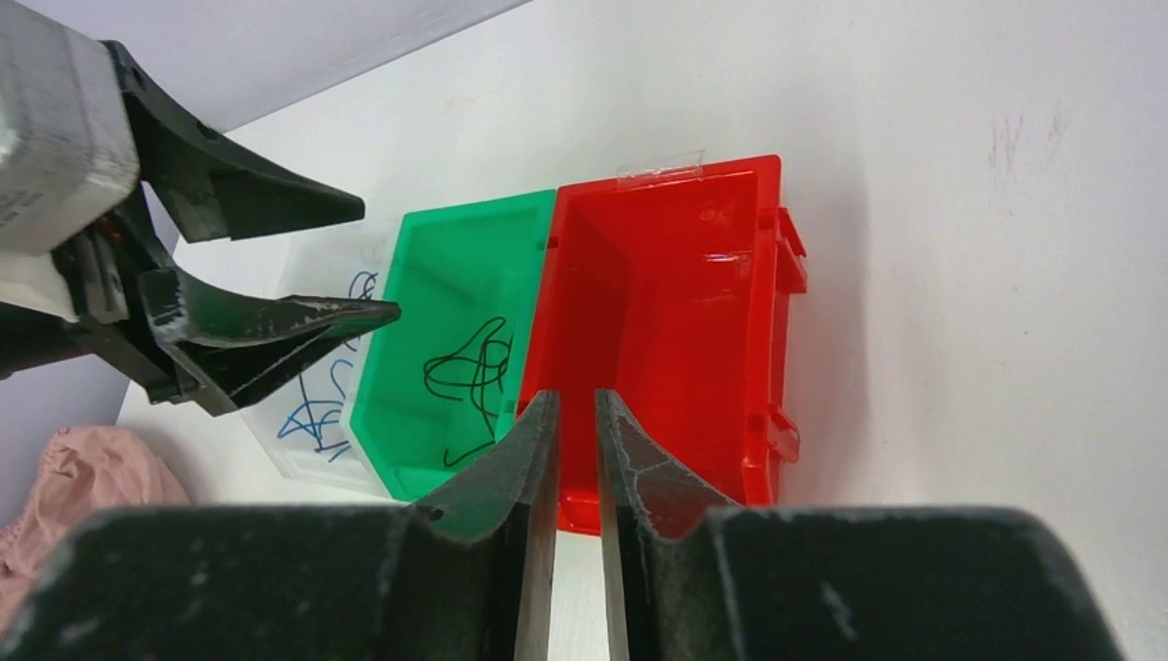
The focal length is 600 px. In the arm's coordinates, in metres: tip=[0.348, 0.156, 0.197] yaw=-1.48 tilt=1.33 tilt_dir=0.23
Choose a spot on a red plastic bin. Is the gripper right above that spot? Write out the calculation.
Red plastic bin: at (675, 251)
Where the gripper would land: (764, 491)
Gap right in the picture ≈ -0.030 m
Gap up in the picture ≈ 0.138 m
Picture right, in the arm's axes = (cos(yaw), sin(yaw)) = (cos(-1.48), sin(-1.48)) = (0.091, -0.996)
Picture up, in the arm's axes = (-sin(yaw), cos(yaw)) = (0.996, 0.091)
Move = gap right × picture right + gap up × picture up = -0.030 × (0.091, -0.996) + 0.138 × (0.996, 0.091) = (0.135, 0.042) m
Goal = tip + move = (0.348, 0.156) + (0.135, 0.042) = (0.483, 0.198) m
Length of the move = √(0.135² + 0.042²) = 0.141 m
Lined up (within 0.02 m)? 0.141 ≥ 0.02, so no
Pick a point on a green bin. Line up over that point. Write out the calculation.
Green bin: at (431, 413)
Where the gripper would land: (764, 491)
Gap right in the picture ≈ -0.203 m
Gap up in the picture ≈ 0.062 m
Picture right, in the arm's axes = (cos(yaw), sin(yaw)) = (cos(-1.48), sin(-1.48)) = (0.091, -0.996)
Picture up, in the arm's axes = (-sin(yaw), cos(yaw)) = (0.996, 0.091)
Move = gap right × picture right + gap up × picture up = -0.203 × (0.091, -0.996) + 0.062 × (0.996, 0.091) = (0.043, 0.208) m
Goal = tip + move = (0.348, 0.156) + (0.043, 0.208) = (0.391, 0.364) m
Length of the move = √(0.043² + 0.208²) = 0.212 m
Lined up before moving (within 0.02 m)? 0.212 ≥ 0.02, so no
